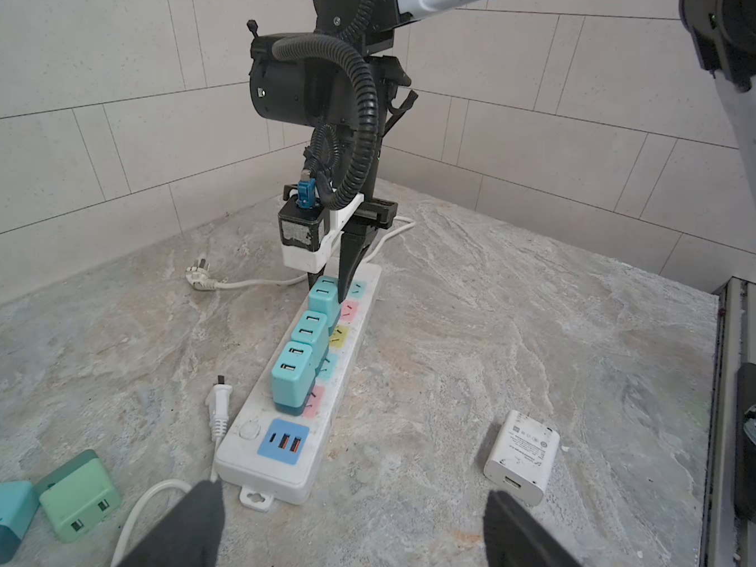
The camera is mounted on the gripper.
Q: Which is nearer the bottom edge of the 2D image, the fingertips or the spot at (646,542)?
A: The spot at (646,542) is nearer the bottom of the 2D image than the fingertips.
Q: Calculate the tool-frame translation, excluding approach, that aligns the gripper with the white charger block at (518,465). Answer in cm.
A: Aligning the claw with the white charger block at (518,465) in the tool frame takes 13.2 cm to the right and 17.8 cm down.
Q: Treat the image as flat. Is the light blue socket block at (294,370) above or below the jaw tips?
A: The light blue socket block at (294,370) appears above the jaw tips in the image.
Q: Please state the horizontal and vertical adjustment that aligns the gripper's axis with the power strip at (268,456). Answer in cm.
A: The sideways and vertical offset from the gripper's axis to the power strip at (268,456) is 7.0 cm to the left and 16.6 cm down.
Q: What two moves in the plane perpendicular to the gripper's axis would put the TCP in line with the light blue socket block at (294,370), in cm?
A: Move 5.1 cm to the left and 11.6 cm down.
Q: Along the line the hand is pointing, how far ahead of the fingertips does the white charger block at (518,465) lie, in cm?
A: 14.6 cm along the approach axis.
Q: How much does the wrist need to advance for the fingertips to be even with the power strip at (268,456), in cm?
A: Close to 14.5 cm.
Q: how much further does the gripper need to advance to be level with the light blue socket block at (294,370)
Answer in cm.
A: About 18.2 cm along the axis.
